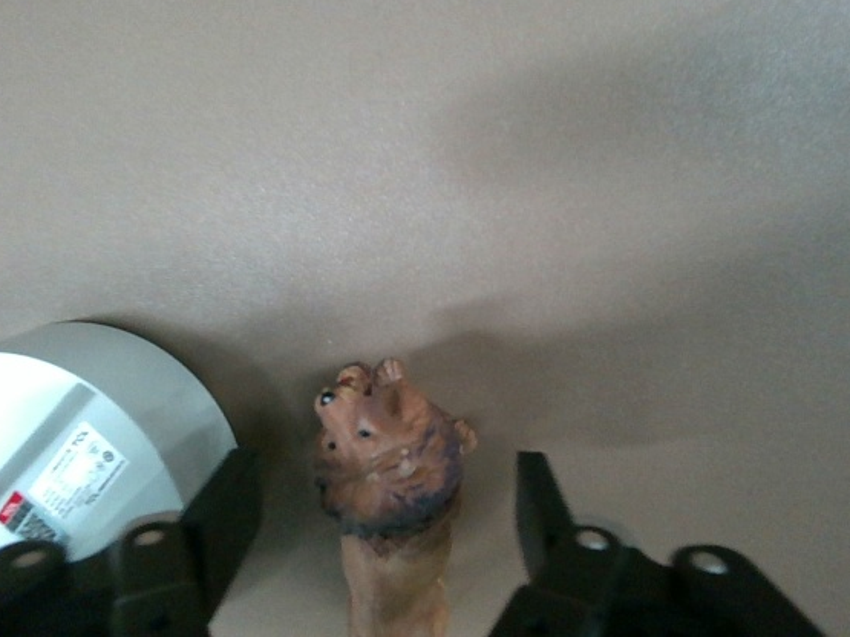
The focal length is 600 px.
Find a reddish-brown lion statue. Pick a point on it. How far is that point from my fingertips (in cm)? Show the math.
Where the fingertips would meet: at (387, 500), depth ≈ 16.4 cm
Reddish-brown lion statue: at (389, 460), depth ≈ 12.5 cm
Ahead = object depth − fingertip depth = 12.5 − 16.4 = -3.9 cm
Right of the fingertips ≈ 0.3 cm
Down from the fingertips ≈ -2.3 cm
Straight-line distance = √(ahead² + right² + down²) = √((-3.9)² + 0.3² + (-2.3)²) = 4.5 cm
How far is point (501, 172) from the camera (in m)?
0.18
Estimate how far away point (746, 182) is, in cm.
17.0
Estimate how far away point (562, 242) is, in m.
0.18
